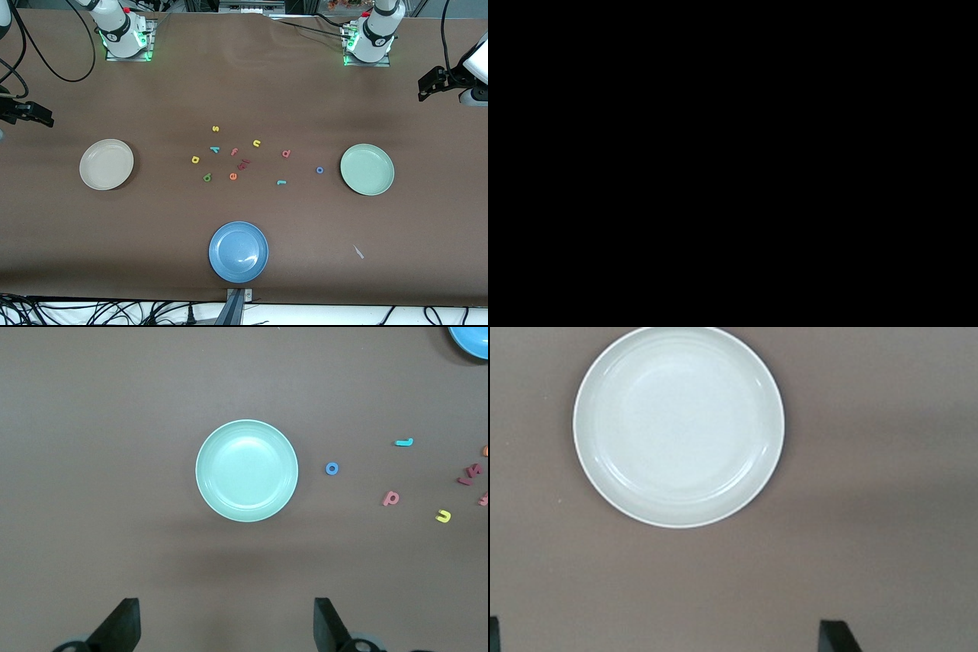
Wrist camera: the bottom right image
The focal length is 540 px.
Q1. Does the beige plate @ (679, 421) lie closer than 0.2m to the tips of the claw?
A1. no

